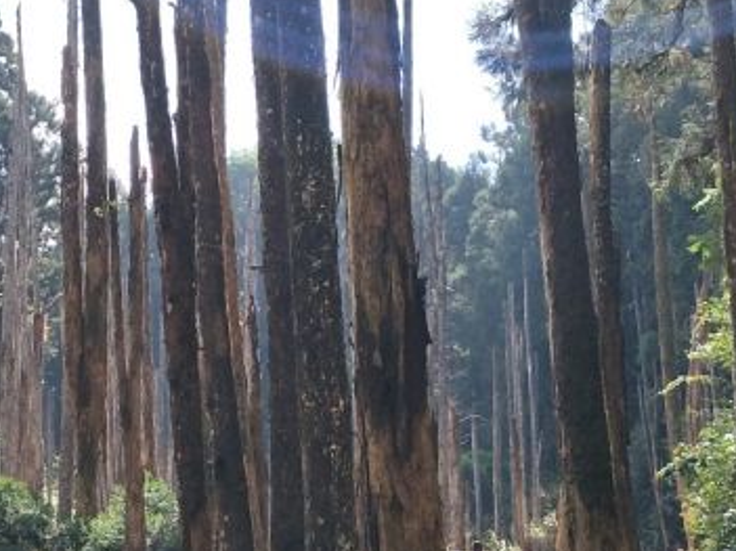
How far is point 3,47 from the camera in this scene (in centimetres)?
4661

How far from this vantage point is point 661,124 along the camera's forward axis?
130ft

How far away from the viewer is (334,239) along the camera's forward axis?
19.2 ft

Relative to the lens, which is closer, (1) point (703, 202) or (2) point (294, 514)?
(2) point (294, 514)

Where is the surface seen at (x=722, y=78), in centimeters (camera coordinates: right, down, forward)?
(216, -120, 909)

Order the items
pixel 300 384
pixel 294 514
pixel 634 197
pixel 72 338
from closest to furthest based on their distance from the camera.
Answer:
pixel 300 384 < pixel 294 514 < pixel 72 338 < pixel 634 197

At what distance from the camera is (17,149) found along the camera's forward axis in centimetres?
3264

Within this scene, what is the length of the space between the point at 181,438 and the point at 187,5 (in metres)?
3.23

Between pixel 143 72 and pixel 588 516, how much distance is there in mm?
4376

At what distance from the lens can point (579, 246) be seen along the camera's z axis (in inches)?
438

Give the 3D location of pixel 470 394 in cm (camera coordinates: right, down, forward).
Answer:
(385, 457, 5473)

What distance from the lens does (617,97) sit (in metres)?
33.0

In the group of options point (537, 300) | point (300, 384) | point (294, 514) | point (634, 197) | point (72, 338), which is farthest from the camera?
point (537, 300)

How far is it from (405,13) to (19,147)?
42.8 feet

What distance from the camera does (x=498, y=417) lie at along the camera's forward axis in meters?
41.7

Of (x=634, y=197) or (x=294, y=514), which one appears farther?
(x=634, y=197)

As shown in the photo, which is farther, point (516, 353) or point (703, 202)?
point (516, 353)

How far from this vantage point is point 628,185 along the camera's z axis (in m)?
42.9

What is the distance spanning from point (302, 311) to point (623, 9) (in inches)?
660

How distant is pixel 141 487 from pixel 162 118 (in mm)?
4161

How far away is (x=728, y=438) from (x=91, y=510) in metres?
7.25

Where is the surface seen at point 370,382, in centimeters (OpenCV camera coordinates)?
(0, 48, 643)

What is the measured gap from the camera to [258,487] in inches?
490
